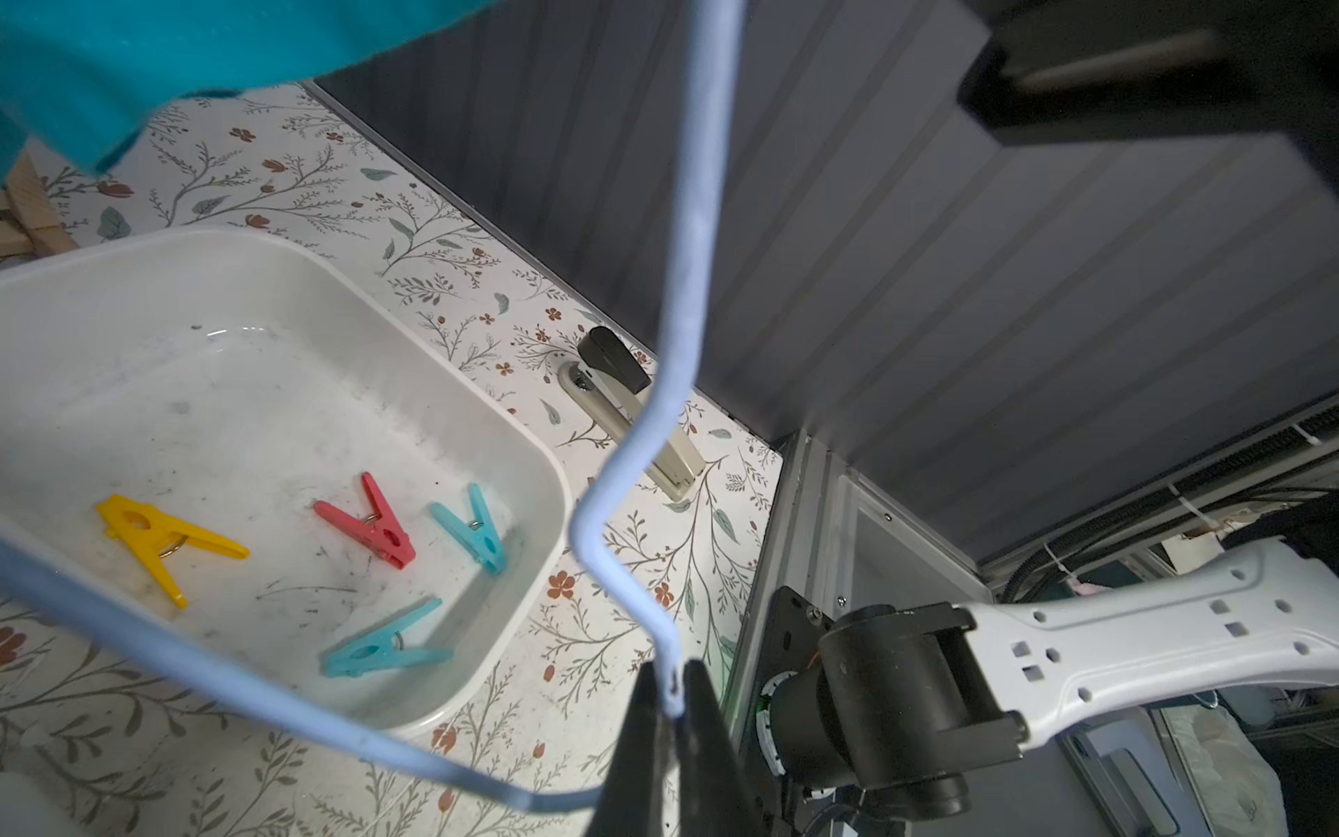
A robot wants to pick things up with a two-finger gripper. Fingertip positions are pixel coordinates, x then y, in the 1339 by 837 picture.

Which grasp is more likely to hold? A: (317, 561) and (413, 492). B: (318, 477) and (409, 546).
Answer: A

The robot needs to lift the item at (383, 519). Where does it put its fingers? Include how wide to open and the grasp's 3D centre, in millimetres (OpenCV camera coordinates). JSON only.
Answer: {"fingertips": [[334, 559], [409, 503]], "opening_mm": 46, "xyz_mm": [-168, 59, 266]}

